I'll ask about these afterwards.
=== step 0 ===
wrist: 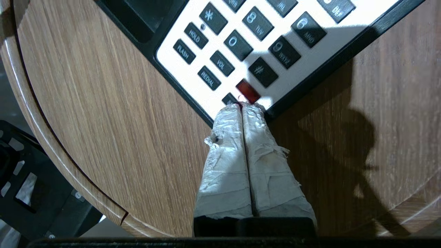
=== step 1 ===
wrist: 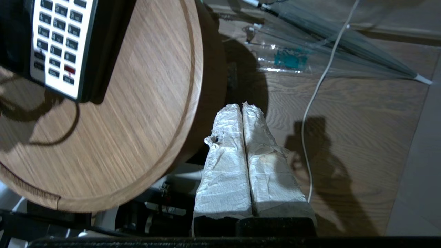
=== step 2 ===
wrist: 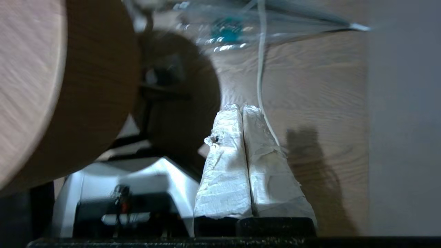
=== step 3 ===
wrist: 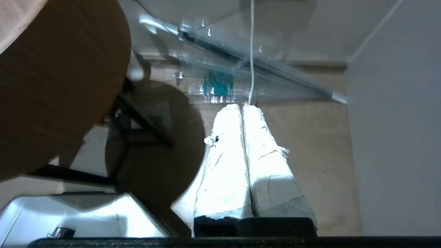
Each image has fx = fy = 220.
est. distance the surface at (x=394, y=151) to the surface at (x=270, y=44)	46.9 centimetres
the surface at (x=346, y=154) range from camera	74.6 centimetres
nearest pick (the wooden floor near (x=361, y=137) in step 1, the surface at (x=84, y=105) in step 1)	the surface at (x=84, y=105) in step 1
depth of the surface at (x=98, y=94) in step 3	30.2 centimetres
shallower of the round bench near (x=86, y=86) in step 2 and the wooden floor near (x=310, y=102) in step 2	the round bench
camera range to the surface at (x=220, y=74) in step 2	79.4 centimetres
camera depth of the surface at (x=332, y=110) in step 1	78.9 centimetres
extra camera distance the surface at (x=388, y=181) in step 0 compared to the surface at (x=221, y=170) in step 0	6.9 centimetres
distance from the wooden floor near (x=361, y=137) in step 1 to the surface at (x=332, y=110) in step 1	13.8 centimetres
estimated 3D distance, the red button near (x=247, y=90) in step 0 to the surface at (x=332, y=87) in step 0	6.3 centimetres
